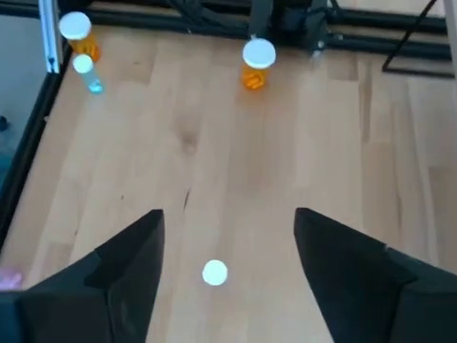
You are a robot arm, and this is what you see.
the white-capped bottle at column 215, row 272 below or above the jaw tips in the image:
Below.
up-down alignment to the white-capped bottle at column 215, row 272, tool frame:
16.5 cm down.
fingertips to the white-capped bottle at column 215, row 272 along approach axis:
17.5 cm.
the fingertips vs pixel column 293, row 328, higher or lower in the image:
Higher.
